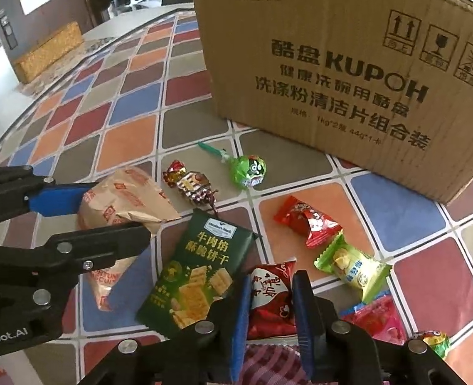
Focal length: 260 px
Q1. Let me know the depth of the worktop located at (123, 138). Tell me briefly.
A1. Its depth is about 255 mm.

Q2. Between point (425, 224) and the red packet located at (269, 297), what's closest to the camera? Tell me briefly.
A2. The red packet located at (269, 297) is closer.

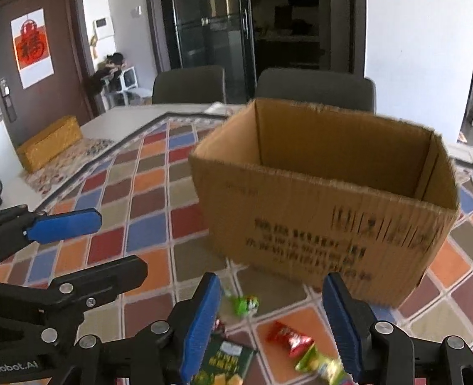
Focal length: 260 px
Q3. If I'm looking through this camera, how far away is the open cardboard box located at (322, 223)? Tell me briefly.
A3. Around 188 mm.

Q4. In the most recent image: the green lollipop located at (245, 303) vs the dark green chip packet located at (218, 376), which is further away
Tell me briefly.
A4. The green lollipop, it's more distant.

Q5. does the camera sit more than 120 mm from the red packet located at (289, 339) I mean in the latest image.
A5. yes

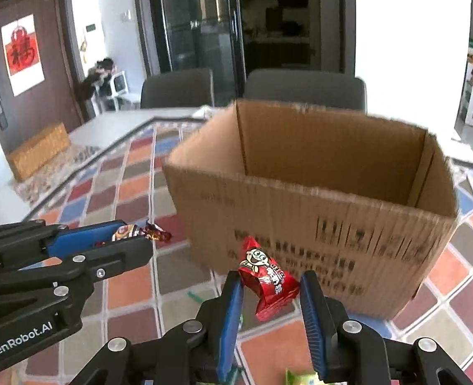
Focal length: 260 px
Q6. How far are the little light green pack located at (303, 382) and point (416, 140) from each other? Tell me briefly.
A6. Just about 255 mm.

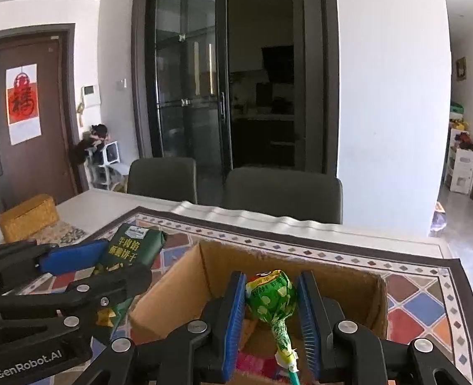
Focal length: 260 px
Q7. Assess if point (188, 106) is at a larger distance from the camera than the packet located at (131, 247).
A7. yes

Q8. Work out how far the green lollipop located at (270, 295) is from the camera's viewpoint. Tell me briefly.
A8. 105 mm from the camera.

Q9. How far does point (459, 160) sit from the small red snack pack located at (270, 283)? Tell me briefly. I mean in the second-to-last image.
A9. About 574 mm apart.

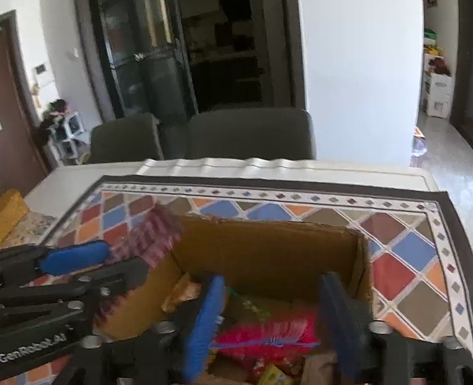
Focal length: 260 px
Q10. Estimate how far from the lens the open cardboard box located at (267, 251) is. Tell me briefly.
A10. The depth is 253 mm.

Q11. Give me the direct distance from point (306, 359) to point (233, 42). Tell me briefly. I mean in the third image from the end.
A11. Around 1673 mm, point to point.

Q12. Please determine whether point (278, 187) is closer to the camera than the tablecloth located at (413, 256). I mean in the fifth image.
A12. no

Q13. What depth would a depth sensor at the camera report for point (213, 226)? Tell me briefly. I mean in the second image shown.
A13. 274 mm from the camera.

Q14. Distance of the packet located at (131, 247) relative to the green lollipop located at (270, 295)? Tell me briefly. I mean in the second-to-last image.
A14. Approximately 99 mm.

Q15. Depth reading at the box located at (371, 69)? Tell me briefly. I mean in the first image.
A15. About 120 mm.

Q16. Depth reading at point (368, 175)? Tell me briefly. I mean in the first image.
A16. 185 mm or so.

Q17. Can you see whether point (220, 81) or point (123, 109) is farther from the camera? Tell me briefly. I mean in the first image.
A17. Point (123, 109) is farther.

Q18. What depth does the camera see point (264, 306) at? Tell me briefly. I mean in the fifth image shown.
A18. Approximately 307 mm.

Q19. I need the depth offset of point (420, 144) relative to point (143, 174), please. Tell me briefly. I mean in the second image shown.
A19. Estimated -285 mm.

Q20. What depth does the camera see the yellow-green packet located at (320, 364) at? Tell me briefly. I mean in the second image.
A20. The yellow-green packet located at (320, 364) sits about 179 mm away.

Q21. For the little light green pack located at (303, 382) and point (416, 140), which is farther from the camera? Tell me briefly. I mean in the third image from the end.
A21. Point (416, 140) is further away.

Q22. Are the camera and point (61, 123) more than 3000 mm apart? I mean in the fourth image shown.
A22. no

